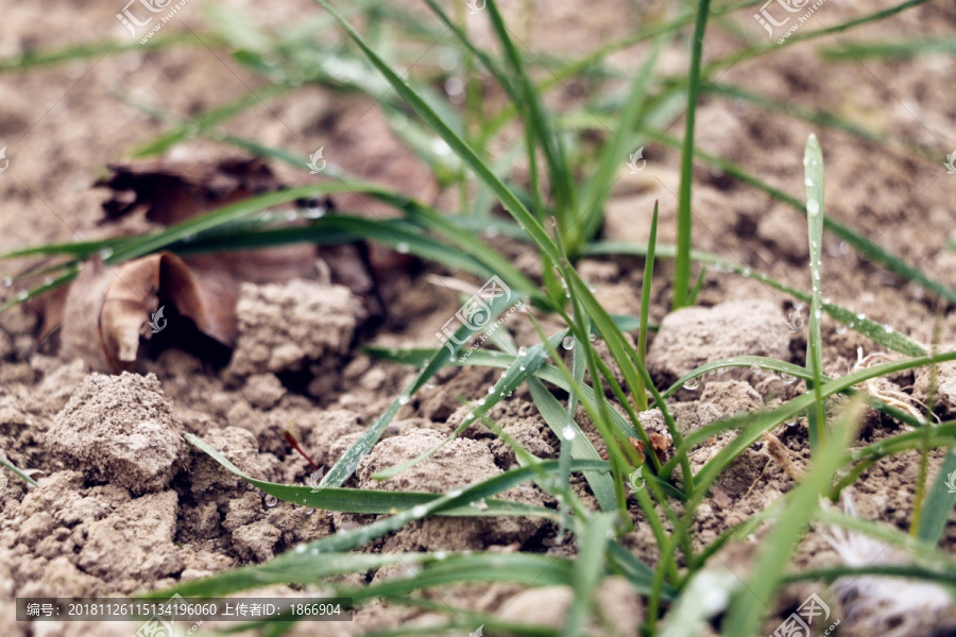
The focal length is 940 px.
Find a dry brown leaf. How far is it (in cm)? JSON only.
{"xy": [194, 277], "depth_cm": 22.6}
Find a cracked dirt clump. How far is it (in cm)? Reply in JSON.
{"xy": [717, 337], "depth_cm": 20.4}
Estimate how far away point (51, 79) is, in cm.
31.4
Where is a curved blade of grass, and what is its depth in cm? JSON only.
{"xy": [359, 537], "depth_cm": 16.2}
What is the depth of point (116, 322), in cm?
20.8
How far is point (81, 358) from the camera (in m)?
0.215
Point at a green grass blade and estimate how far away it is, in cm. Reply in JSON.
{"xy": [366, 497], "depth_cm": 17.6}
